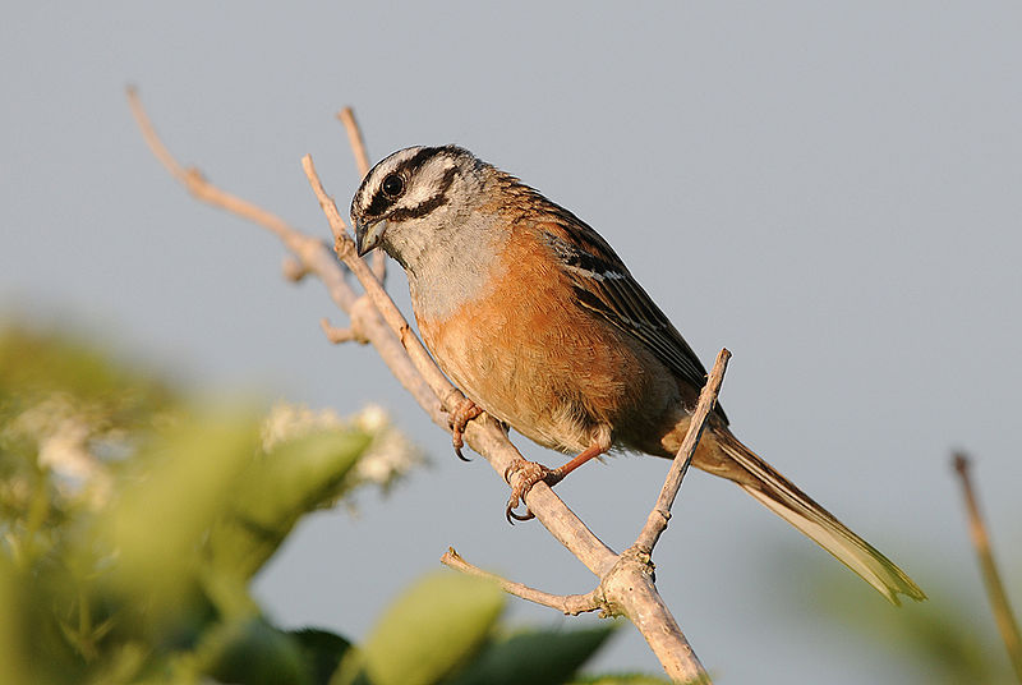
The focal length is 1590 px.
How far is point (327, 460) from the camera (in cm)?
20.4
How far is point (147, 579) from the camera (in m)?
0.20
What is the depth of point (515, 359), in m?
0.37
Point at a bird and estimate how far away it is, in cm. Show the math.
Pixel: (561, 334)
Edge pixels: (367, 175), (919, 600)
Apparent size = √((919 − 367)² + (600 − 175)²) = 697 px
Actual size ≈ 16.8 cm
Distance from the camera = focal length × actual size ÷ apparent size = 1590 × 16.8 ÷ 697 = 38.3 cm
